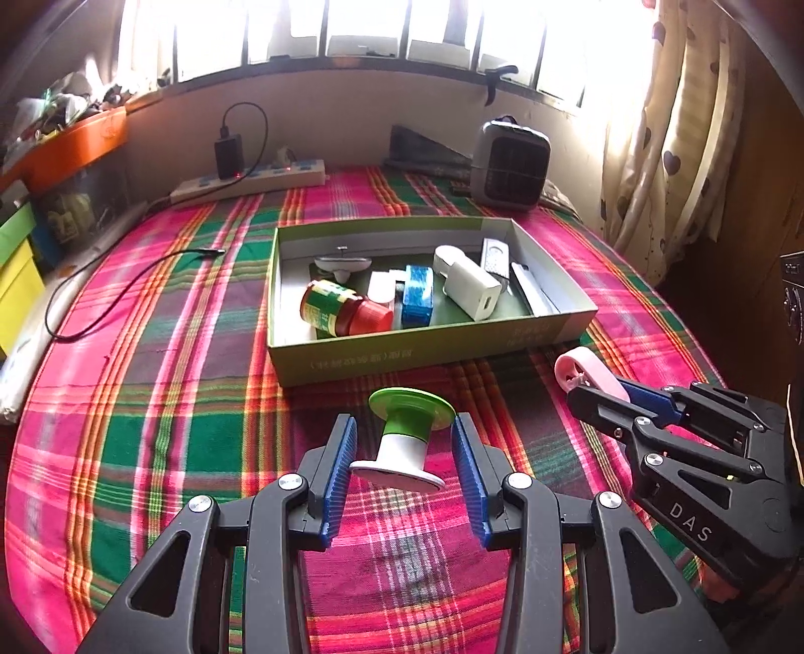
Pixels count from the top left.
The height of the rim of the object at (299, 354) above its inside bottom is 34 millimetres.
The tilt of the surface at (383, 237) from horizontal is 79°.
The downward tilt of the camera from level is 44°.
